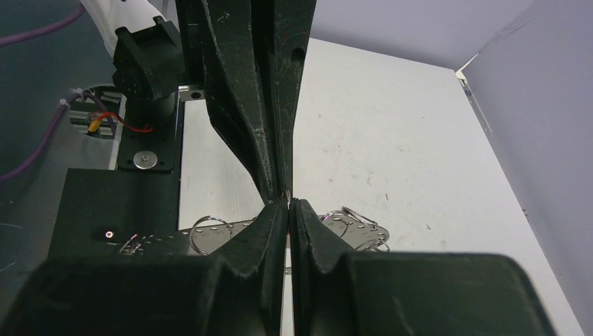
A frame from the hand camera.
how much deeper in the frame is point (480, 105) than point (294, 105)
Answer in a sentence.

It's 66.2 cm deeper.

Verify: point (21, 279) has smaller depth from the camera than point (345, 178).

Yes

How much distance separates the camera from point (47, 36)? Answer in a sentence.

Point (47, 36) sits about 45.9 cm away.

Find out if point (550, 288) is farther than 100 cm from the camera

No

